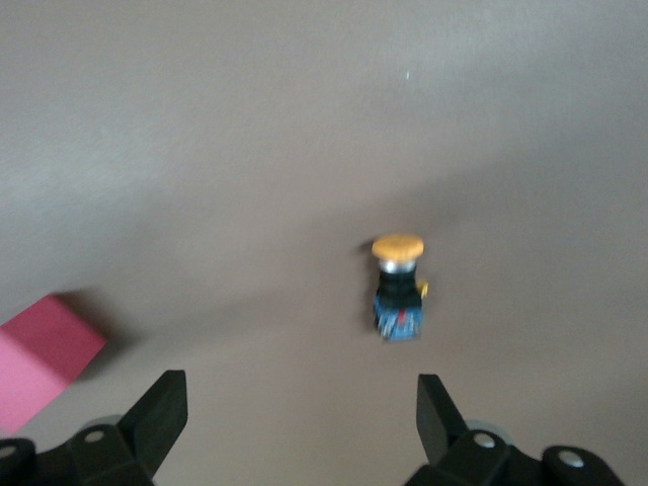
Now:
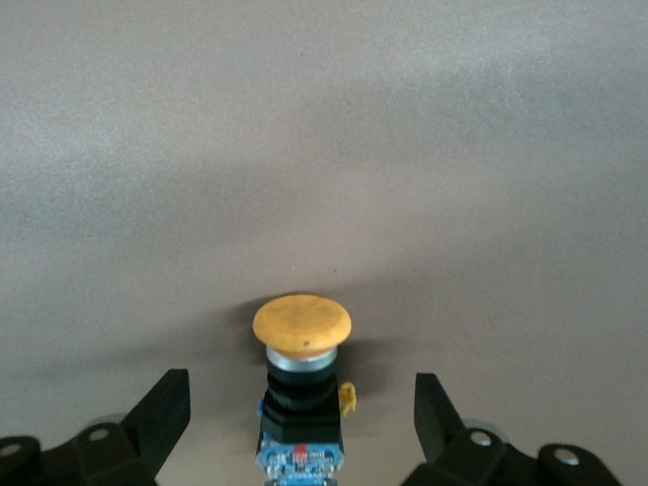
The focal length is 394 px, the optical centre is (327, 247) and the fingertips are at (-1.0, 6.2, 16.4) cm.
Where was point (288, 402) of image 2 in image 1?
[392, 288]
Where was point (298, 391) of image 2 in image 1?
[397, 282]
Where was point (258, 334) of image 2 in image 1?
[374, 254]
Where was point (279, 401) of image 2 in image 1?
[388, 288]
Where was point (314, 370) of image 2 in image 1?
[405, 272]
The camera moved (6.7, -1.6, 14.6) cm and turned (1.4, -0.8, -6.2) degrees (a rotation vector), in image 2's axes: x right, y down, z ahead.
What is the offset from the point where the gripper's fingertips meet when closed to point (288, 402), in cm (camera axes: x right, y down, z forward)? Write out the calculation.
Match in image 1: (392, 288)
Lens distortion: small
With the camera's turn undone = (392, 288) rotated by (-1.4, 0.8, 6.2) degrees = (393, 305)
Shift in x = 393 - 288 = 105 px
Pixels from centre = 393 - 327 = 66 px
Depth = (focal length · move right - pixels from centre · move ahead) / shift = (394 · 6.7 - 66 · 14.6) / 105 = (2639.8 - 963.6) / 105 = 1676.2 / 105 = 16.0 cm
Right of the camera = (x - centre x) · depth / focal length = (288 - 327) · 16.0 / 394 = -1.6 cm
Down from the camera = (y - centre y) · depth / focal length = (402 - 247) · 16.0 / 394 = 6.3 cm
Offset = (right, down, depth) - fingertips = (-1.6, 6.3, 16.0) - (-1.0, 6.2, 16.4) = (-0.6, 0.1, -0.4) cm
Between the fingers? yes
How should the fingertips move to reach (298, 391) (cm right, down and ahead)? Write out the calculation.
Match in image 1: (397, 282)
Lens distortion: small
With the camera's turn undone = (397, 282) rotated by (-1.4, 0.8, 6.2) degrees = (398, 300)
Shift in x = 398 - 298 = 100 px
Pixels from centre = 398 - 327 = 71 px
Depth = (focal length · move right - pixels from centre · move ahead) / shift = (394 · 6.7 - 71 · 14.6) / 100 = (2639.8 - 1036.6) / 100 = 1603.2 / 100 = 16.0 cm
Right of the camera = (x - centre x) · depth / focal length = (298 - 327) · 16.0 / 394 = -1.2 cm
Down from the camera = (y - centre y) · depth / focal length = (391 - 247) · 16.0 / 394 = 5.8 cm
Offset = (right, down, depth) - fingertips = (-1.2, 5.8, 16.0) - (-1.0, 6.2, 16.4) = (-0.2, -0.4, -0.4) cm
Between the fingers? yes
